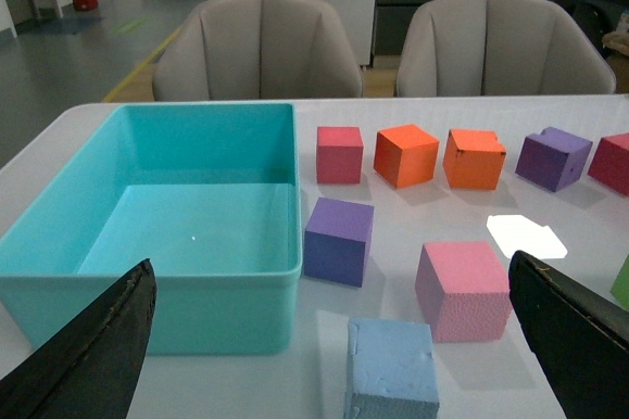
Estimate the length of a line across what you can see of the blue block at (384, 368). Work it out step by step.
True size ≈ 5.6 cm
Edge pixels: (348, 368), (433, 368)
Apparent size = 433 - 348 = 85 px
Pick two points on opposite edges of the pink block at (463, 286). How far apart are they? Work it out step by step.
True size ≈ 8.4 cm
Edge pixels: (463, 242), (463, 341)
Apparent size = 341 - 242 = 99 px
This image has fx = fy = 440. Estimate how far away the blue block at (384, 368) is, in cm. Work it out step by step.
Distance from the camera = focal length · true size / apparent size = 440 · 5.6 / 85 = 29.0 cm
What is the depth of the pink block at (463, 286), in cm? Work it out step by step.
Distance from the camera = focal length · true size / apparent size = 440 · 8.4 / 99 = 37.3 cm
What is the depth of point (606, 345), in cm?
7.3
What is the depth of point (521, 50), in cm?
99.1
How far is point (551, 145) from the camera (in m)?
0.555
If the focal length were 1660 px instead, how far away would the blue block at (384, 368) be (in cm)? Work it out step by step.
Distance from the camera = focal length · true size / apparent size = 1660 · 5.6 / 85 = 109.4 cm
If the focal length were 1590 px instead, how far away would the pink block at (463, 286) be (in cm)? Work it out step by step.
Distance from the camera = focal length · true size / apparent size = 1590 · 8.4 / 99 = 134.9 cm
